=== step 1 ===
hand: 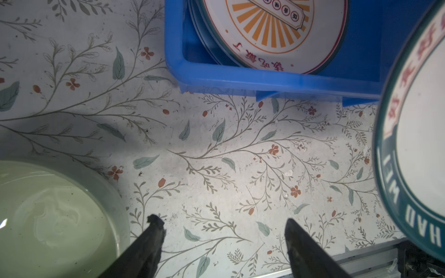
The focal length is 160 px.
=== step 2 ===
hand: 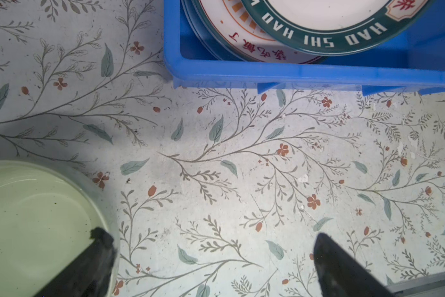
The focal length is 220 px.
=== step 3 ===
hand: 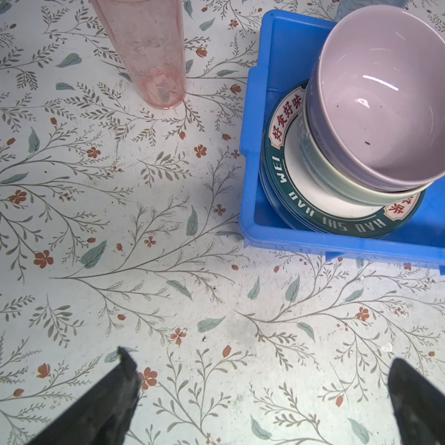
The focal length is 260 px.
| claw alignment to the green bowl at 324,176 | right by 0.06 m, up by 0.02 m |
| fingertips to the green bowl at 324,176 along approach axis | 0.17 m |
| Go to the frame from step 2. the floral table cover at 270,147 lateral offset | right by 0.08 m |
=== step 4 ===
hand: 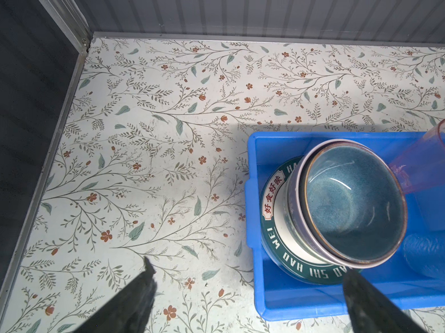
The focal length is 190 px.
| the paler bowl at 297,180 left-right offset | right by 0.06 m |
